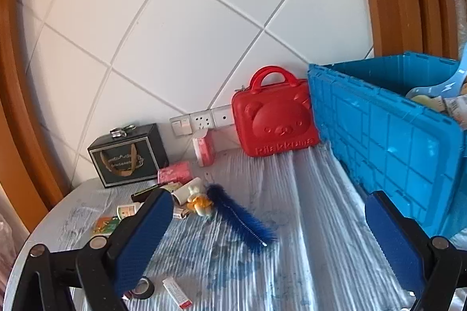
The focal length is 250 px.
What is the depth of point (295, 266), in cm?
41.7
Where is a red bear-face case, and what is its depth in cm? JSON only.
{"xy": [276, 120], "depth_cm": 78.3}
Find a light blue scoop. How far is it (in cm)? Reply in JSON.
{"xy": [456, 80], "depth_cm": 42.1}
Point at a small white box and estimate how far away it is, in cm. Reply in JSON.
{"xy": [178, 291], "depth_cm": 36.8}
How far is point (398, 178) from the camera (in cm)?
35.2
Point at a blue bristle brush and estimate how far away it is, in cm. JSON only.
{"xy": [240, 215], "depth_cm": 55.4}
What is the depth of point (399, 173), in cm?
34.6
